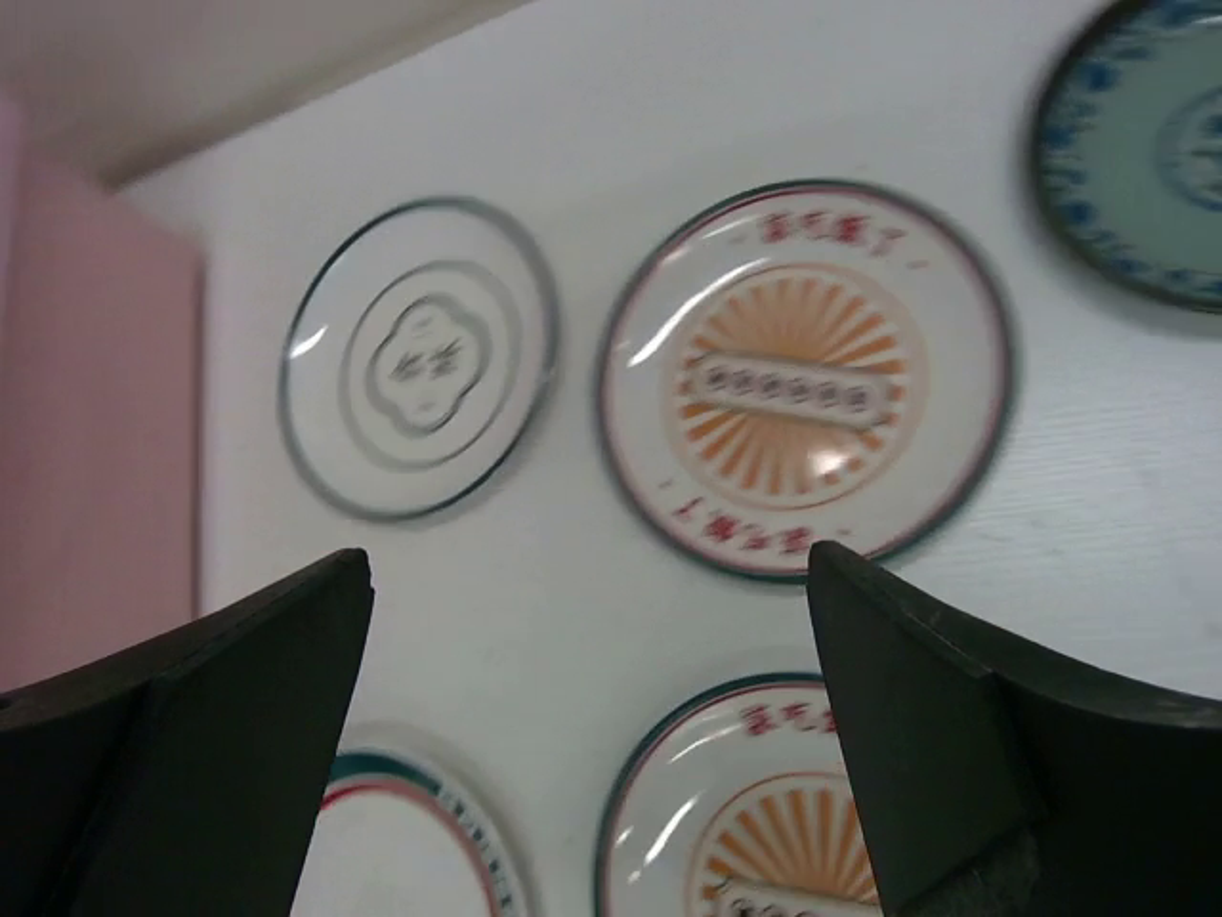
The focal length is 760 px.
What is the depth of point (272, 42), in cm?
46.8
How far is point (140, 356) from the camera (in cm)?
44.0
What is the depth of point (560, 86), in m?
0.422
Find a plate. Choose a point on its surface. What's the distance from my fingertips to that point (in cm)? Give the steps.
Where the fingertips would meet: at (588, 561), depth ≈ 14.9 cm
Plate: at (804, 383), depth ≈ 33.2 cm
Forward = object depth - fingertip depth = 33.2 - 14.9 = 18.3 cm
Right of the fingertips ≈ 8.9 cm
Down from the fingertips ≈ -5.5 cm
Straight-line distance = √(forward² + right² + down²) = √(18.3² + 8.9² + (-5.5)²) = 21.1 cm
